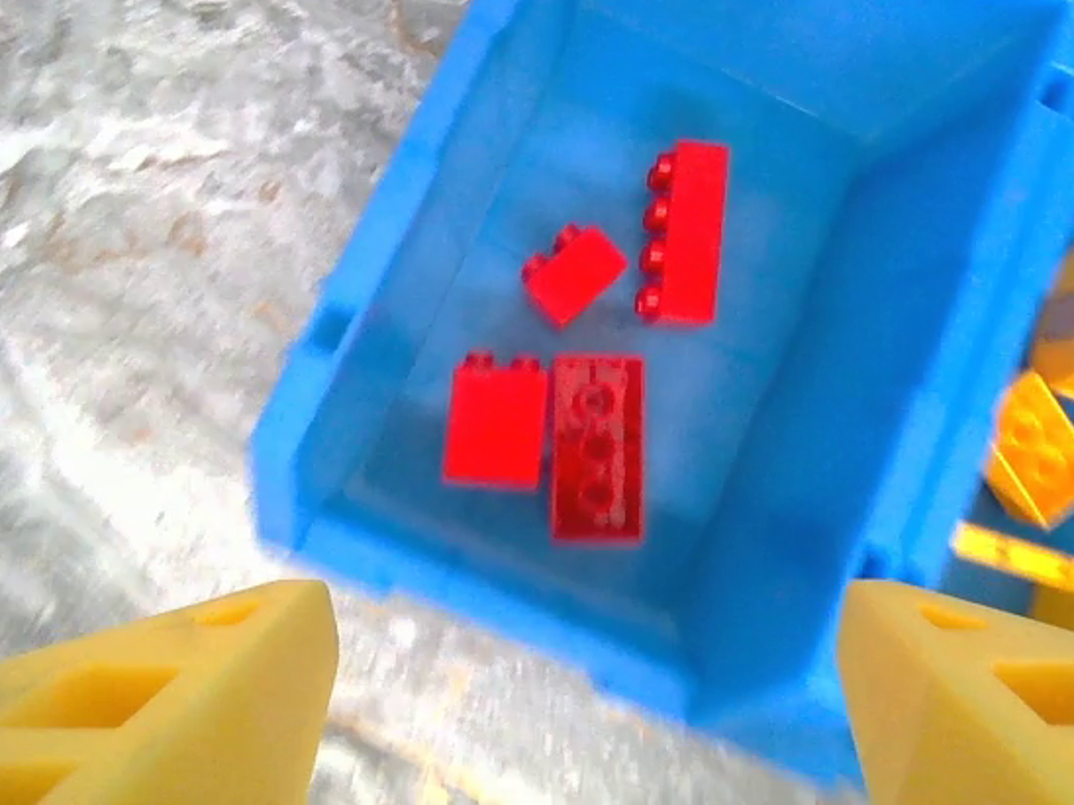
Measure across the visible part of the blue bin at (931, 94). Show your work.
True size ≈ 15.9 cm
Edge pixels: (413, 118), (991, 414)
Size in the image = √((991 − 413)² + (414 − 118)²) = 649 px
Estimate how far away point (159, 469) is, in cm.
27.6
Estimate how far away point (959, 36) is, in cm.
22.7
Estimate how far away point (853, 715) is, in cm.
8.8
